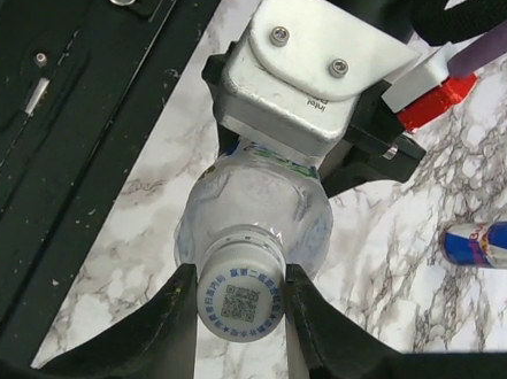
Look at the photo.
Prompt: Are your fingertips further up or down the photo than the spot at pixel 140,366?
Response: up

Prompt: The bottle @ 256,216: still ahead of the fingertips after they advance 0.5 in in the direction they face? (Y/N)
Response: Y

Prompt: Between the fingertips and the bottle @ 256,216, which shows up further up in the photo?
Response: the bottle @ 256,216

